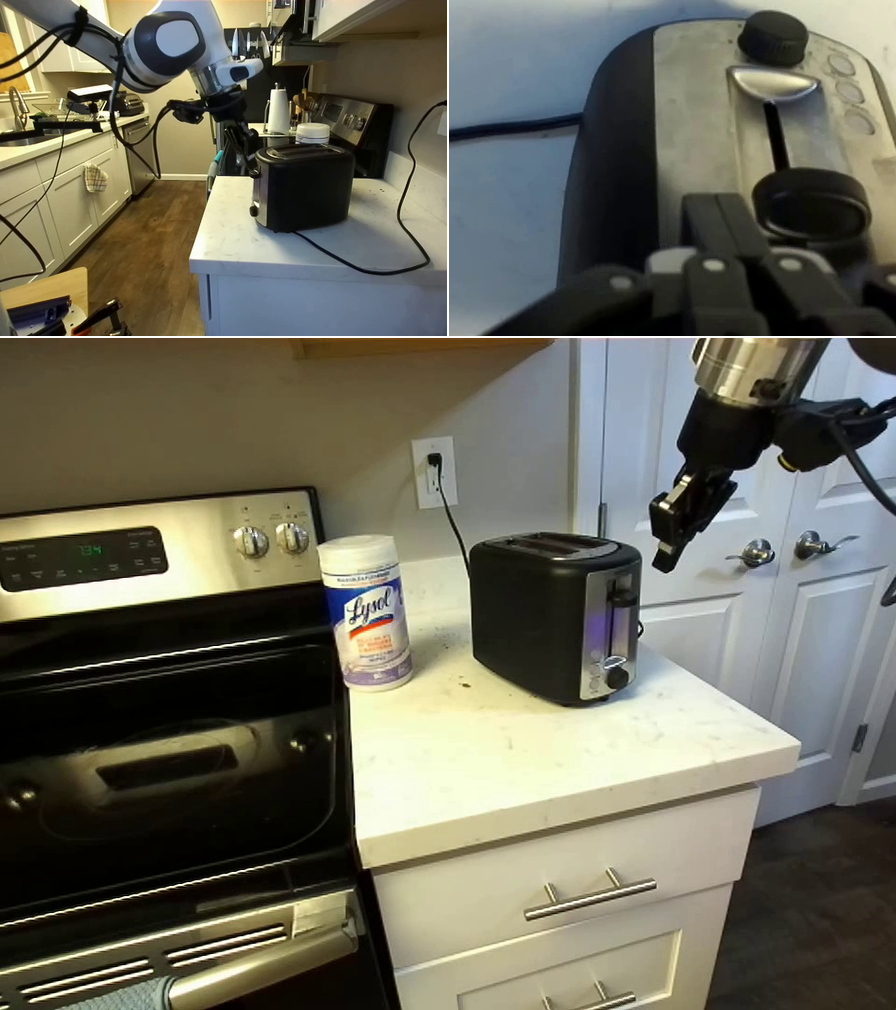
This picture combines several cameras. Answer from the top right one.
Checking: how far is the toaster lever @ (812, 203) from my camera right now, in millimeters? 221
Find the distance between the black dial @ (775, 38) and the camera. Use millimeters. 279
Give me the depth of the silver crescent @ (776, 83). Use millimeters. 278
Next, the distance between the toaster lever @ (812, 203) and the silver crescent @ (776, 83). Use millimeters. 75
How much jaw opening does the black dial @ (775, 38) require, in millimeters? 28
